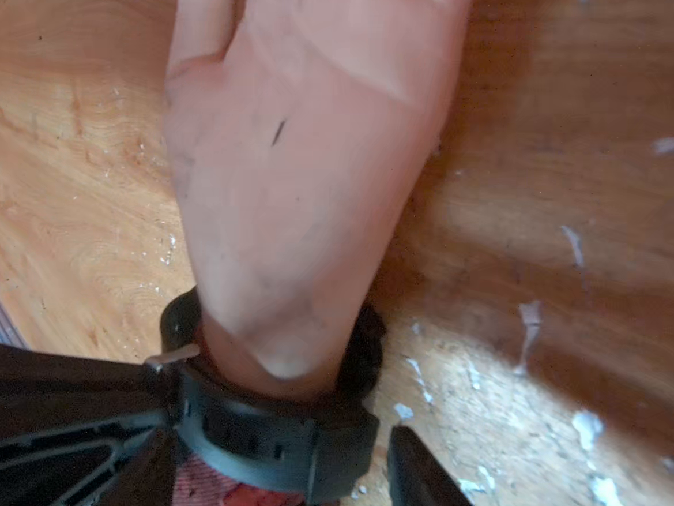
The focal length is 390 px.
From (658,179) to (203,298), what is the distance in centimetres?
11.6

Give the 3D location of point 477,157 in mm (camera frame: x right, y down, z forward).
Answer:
(38, -25, 114)

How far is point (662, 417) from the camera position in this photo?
0.337 feet

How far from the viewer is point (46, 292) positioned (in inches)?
14.48

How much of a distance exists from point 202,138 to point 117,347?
0.235 m

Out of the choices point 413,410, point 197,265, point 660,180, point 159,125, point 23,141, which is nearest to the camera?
point 660,180

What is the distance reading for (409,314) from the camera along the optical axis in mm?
134

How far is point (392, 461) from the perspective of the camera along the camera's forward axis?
0.103 metres

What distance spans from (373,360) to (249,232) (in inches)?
2.31

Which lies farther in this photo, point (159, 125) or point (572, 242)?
point (159, 125)

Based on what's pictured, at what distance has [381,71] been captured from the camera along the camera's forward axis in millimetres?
86

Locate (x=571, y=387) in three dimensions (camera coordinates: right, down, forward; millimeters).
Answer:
(59, 32, 112)

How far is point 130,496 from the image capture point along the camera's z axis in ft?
0.232

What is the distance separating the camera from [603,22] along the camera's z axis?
0.094 metres

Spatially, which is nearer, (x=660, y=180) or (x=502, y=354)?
(x=660, y=180)

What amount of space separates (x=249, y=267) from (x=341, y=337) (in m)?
0.032

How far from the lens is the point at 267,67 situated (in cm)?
9.8

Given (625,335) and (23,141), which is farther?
(23,141)

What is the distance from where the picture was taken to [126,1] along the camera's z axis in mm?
201

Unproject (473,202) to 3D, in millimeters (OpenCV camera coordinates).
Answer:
(38, -14, 117)

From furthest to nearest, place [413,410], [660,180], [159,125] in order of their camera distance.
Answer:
[159,125]
[413,410]
[660,180]

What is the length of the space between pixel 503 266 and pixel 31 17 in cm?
39.6
